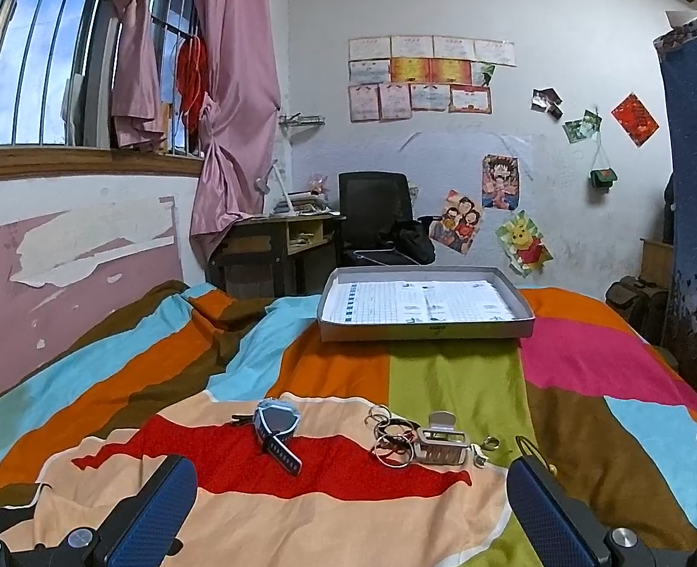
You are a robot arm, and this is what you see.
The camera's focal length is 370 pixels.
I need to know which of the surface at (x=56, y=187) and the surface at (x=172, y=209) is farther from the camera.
the surface at (x=172, y=209)
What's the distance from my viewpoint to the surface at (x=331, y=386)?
The surface at (x=331, y=386) sits about 0.51 meters away.
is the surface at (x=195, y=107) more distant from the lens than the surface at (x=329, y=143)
no
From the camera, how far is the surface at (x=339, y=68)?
2.34 meters.
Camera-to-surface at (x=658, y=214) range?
Estimated at 2.01 meters.
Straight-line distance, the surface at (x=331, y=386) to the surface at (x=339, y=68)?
Estimated: 2.49 meters.
